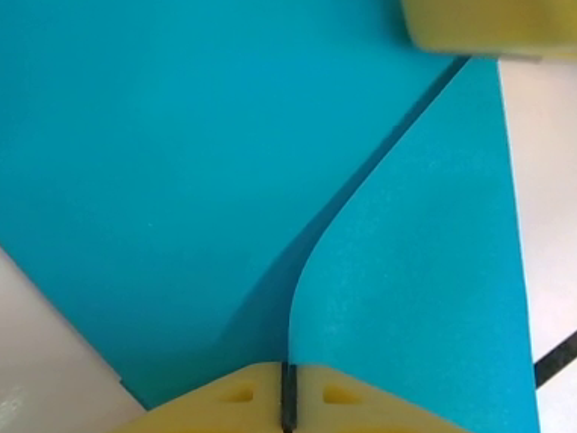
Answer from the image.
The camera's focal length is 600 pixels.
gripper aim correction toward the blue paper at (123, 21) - 1 in to the left; 2 in up
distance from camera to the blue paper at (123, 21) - 4 in
